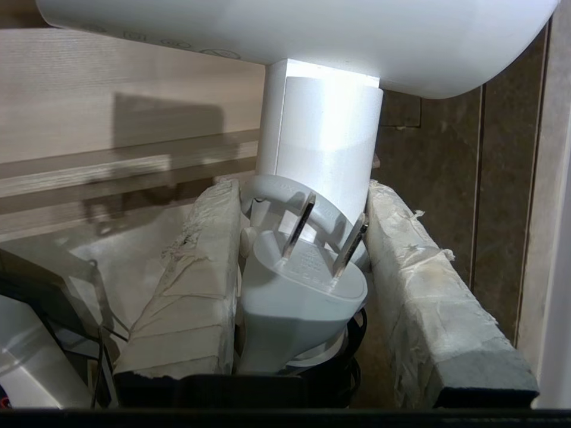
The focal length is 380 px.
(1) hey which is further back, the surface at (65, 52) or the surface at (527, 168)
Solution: Probably the surface at (65, 52).
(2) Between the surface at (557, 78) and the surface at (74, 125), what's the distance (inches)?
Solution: 19.2 inches or so.
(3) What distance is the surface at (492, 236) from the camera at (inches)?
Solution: It's roughly 15.6 inches from the lens.
